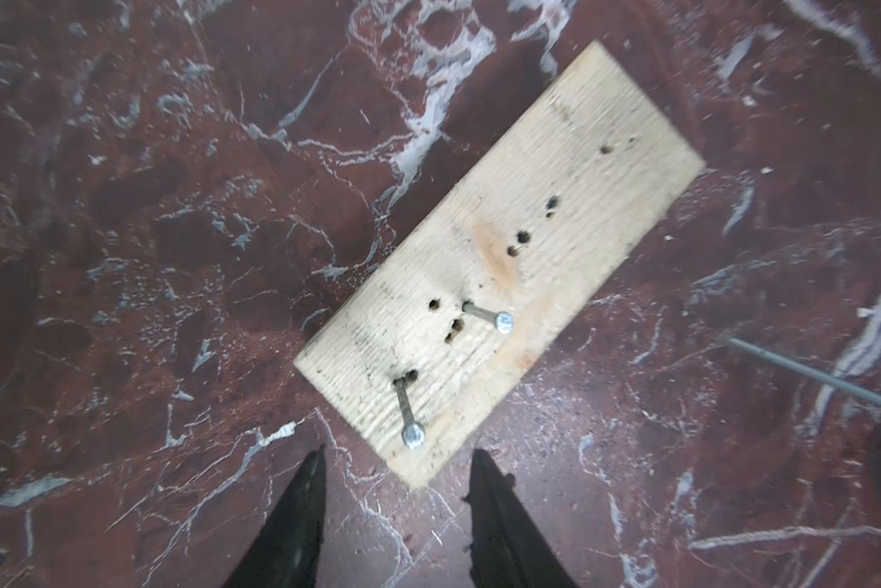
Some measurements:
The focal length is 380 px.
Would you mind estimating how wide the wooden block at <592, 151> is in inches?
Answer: 3.1in
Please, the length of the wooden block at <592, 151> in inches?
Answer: 7.9in
